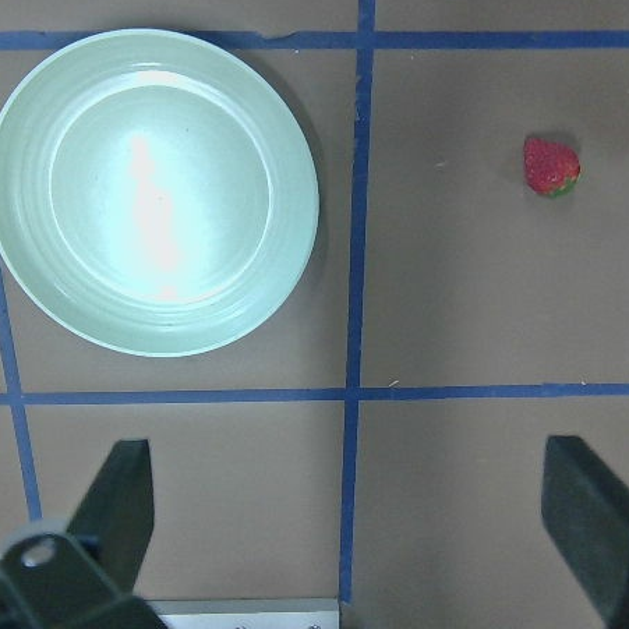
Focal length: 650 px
Quick one: in the hand's frame, is the strawberry at pixel (550, 162) up or down from the tool line, and how far? A rough figure will do. Tell me briefly. -> 7 centimeters up in the tool frame.
Where does the pale mint plate at pixel (154, 200) sit, left or right, with respect to the gripper? Tell me briefly. -> Should be left.
how far left or right do the fingers have to go to be in line with the strawberry at pixel (550, 162)
A rough figure will do. Tell me briefly. -> My estimate is 13 centimeters right.
Report the depth value at the pale mint plate at pixel (154, 200). A rough figure will do. Tell me briefly. -> Around 41 centimeters.
camera to the strawberry at pixel (550, 162) distance pls
A rough figure will do. Tell me briefly. -> Maybe 39 centimeters.
